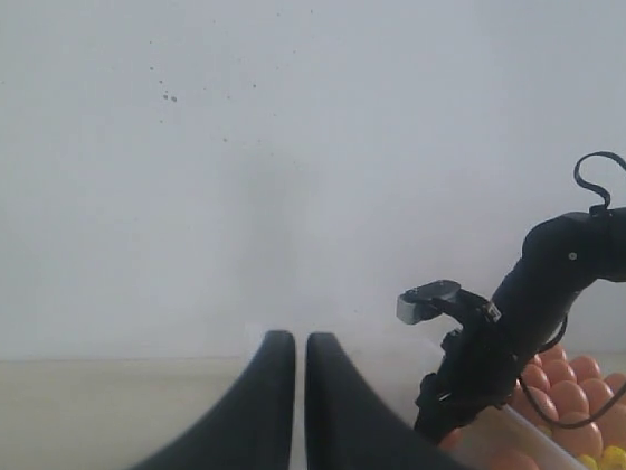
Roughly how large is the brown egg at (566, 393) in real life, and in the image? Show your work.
Physical span ~ 3.2 cm
Edges: (560, 381), (575, 411)
Span in the image = sqrt((575 - 560)**2 + (411 - 381)**2) = 34 px
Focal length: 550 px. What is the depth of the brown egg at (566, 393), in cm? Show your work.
Depth = focal length * physical span / span in the image = 550 * 3.2 / 34 = 51.8 cm
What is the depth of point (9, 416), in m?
0.529
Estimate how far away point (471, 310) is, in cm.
45.6
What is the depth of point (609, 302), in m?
0.795
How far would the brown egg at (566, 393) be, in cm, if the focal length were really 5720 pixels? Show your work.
Depth = focal length * physical span / span in the image = 5720 * 3.2 / 34 = 538.4 cm
